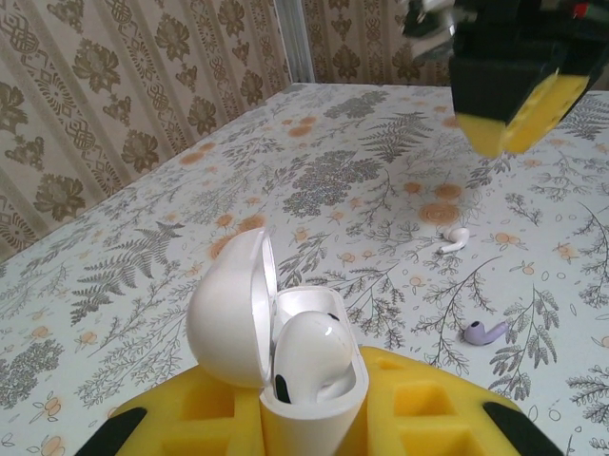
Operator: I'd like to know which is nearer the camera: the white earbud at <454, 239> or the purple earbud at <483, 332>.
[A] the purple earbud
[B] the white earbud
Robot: [A] the purple earbud
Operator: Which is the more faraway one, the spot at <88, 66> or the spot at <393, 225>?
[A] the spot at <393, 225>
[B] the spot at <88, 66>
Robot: [B] the spot at <88, 66>
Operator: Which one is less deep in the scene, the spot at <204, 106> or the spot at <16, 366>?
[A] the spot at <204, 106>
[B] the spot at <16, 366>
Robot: [B] the spot at <16, 366>
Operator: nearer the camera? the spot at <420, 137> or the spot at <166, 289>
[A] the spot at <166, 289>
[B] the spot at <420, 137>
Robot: [A] the spot at <166, 289>
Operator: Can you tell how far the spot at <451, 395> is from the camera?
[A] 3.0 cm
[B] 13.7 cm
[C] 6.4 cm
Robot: [C] 6.4 cm
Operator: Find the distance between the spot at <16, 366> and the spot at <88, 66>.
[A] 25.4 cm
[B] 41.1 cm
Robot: [B] 41.1 cm
